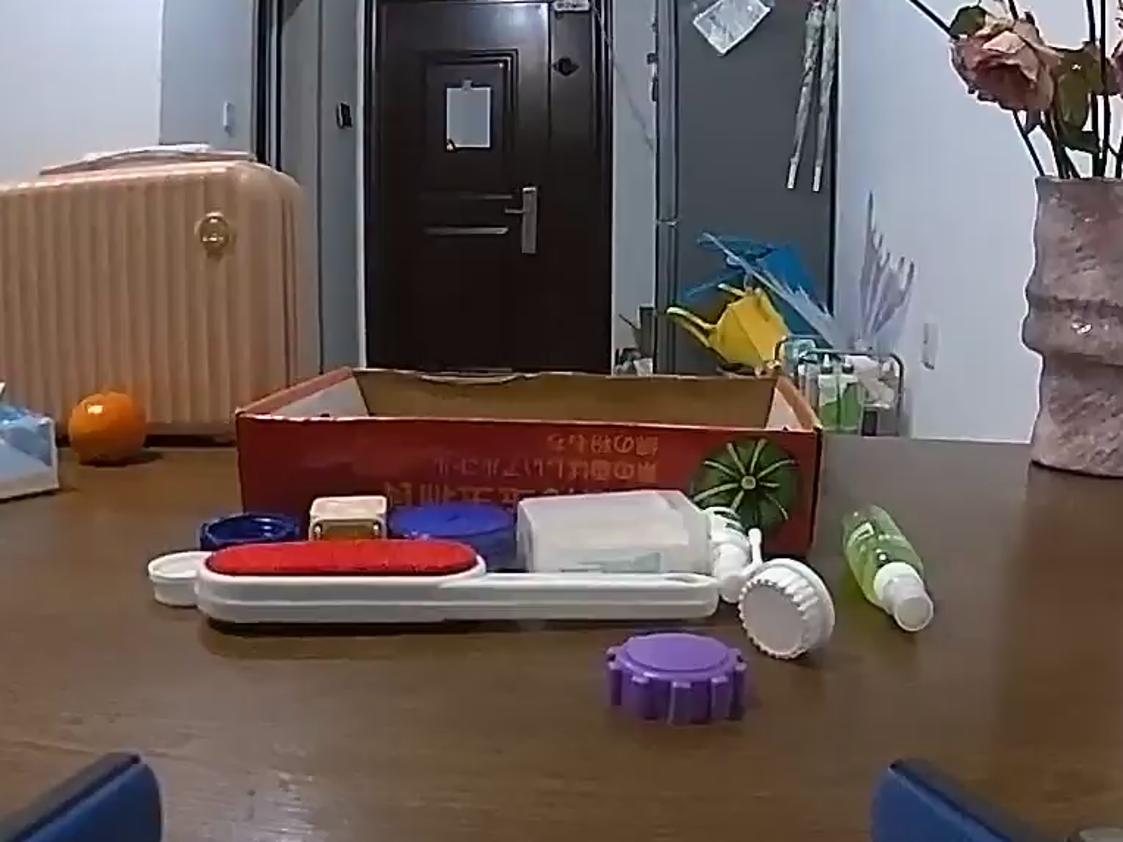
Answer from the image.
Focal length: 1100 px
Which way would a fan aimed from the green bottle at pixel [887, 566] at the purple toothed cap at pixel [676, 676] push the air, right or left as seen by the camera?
left
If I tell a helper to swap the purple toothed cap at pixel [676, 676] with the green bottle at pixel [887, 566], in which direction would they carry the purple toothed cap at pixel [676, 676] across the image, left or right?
right
